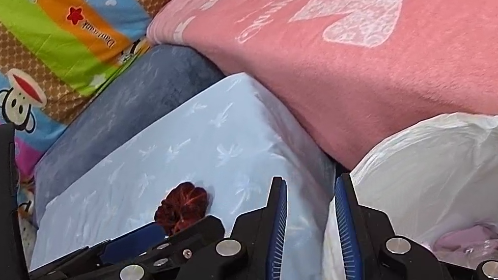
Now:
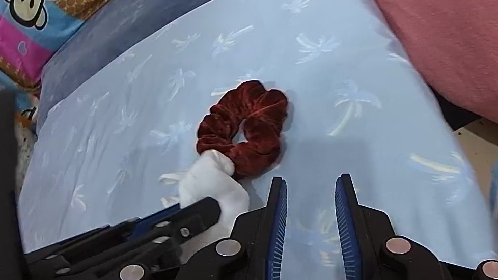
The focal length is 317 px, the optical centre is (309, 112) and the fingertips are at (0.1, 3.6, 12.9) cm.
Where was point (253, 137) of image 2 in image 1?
[185, 218]
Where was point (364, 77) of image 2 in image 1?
[253, 172]
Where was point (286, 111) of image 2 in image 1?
[207, 200]
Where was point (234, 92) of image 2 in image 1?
[175, 190]
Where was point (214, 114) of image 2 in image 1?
[163, 205]
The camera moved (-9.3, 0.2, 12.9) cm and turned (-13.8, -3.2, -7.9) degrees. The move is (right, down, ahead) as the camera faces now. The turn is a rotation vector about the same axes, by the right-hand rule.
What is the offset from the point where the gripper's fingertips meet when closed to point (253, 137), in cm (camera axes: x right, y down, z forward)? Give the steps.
Match in image 1: (185, 218)
Lens distortion: too large to triangulate
Depth ~ 22.8 cm
Right of the camera = (x - centre x) * depth / focal length = (253 - 309) * 22.8 / 317 = -4.0 cm
Down from the camera = (y - centre y) * depth / focal length = (137 - 112) * 22.8 / 317 = 1.8 cm
Offset = (right, down, depth) - fingertips = (-4.0, 1.8, 22.8) - (0.1, 3.6, 12.9) = (-4.1, -1.8, 9.9) cm
Would closing now pinch that exact spot? no
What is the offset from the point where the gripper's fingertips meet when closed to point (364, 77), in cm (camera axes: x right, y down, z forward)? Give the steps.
Match in image 1: (253, 172)
Lens distortion: small
Without the rotation = (253, 172) rotated by (13.8, 3.2, 7.9) degrees = (269, 88)
Disparity in x = 269 - 364 = -95 px
Pixels from centre = 269 - 309 = -40 px
Depth = (focal length * move right - pixels from centre * move ahead) / disparity = (317 * (-9.3) - (-40) * 12.9) / (-95) = (-2948.1 - (-516)) / (-95) = -2432.1 / (-95) = 25.6 cm
Right of the camera = (x - centre x) * depth / focal length = (364 - 309) * 25.6 / 317 = 4.4 cm
Down from the camera = (y - centre y) * depth / focal length = (77 - 112) * 25.6 / 317 = -2.8 cm
Offset = (right, down, depth) - fingertips = (4.4, -2.8, 25.6) - (0.1, 3.6, 12.9) = (4.3, -6.4, 12.7) cm
Would closing now pinch that exact spot? no
